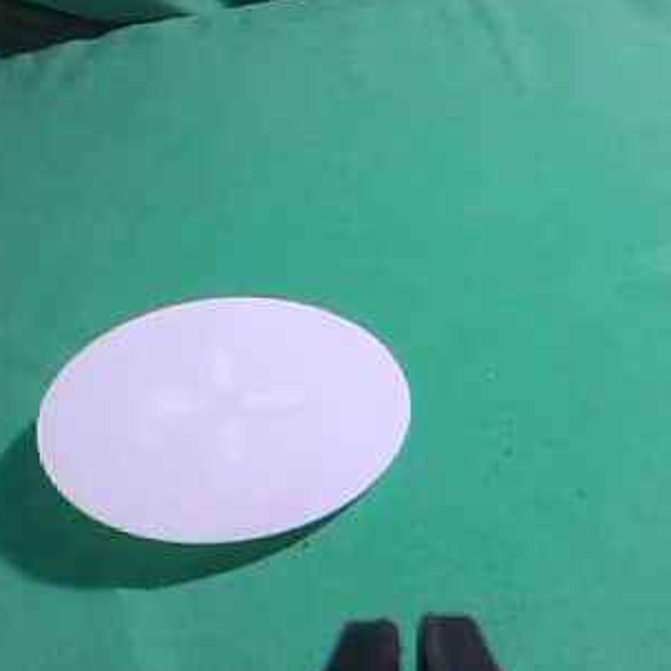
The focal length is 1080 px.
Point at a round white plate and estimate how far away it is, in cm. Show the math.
Location: (226, 420)
Endpoints: (38, 421), (409, 421)
Size in the image = 409 - 38 = 371 px
Physical size ≈ 12.1 cm
Distance from the camera = focal length * physical size / size in the image = 1080 * 12.1 / 371 = 35.2 cm
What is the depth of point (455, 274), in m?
0.41
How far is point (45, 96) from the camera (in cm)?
60.9
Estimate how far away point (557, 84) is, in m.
0.52
